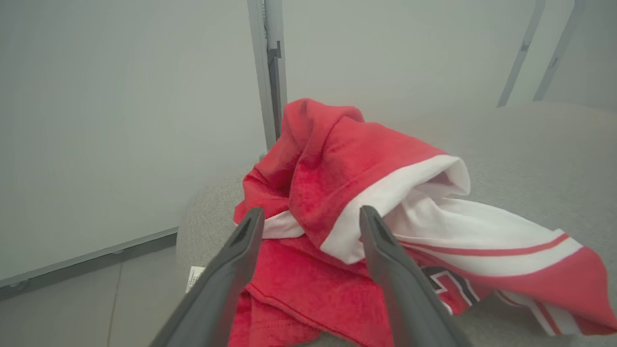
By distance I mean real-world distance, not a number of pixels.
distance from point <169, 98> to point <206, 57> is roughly 119 millimetres
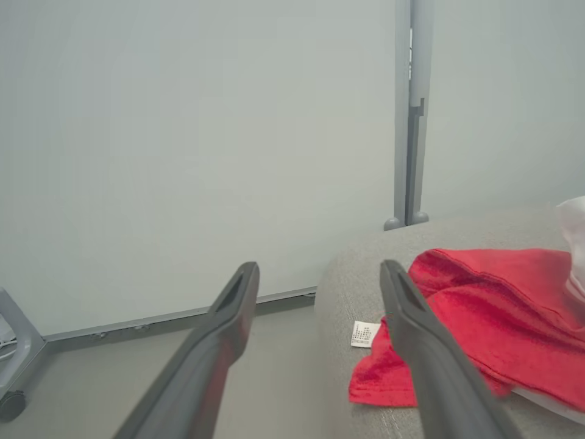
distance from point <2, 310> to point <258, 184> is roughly 702 millimetres
